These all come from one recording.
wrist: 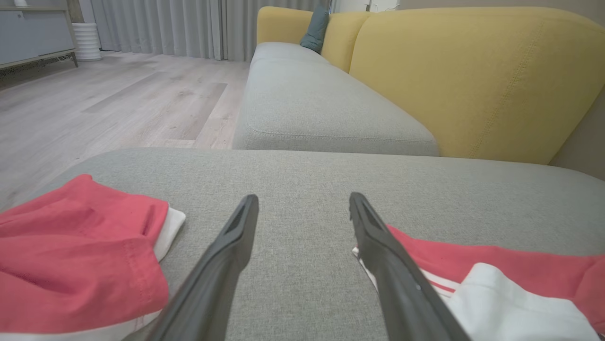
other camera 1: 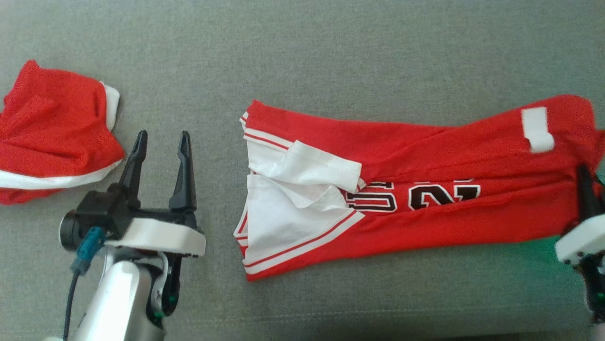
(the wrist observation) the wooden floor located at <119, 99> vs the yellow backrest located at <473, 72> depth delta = 923 mm
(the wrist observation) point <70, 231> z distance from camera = 166 mm
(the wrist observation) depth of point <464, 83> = 607 mm
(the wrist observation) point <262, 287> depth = 180 mm
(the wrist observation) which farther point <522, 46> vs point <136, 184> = point <522, 46>
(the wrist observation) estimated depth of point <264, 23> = 2367 mm
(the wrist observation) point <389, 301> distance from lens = 69 mm
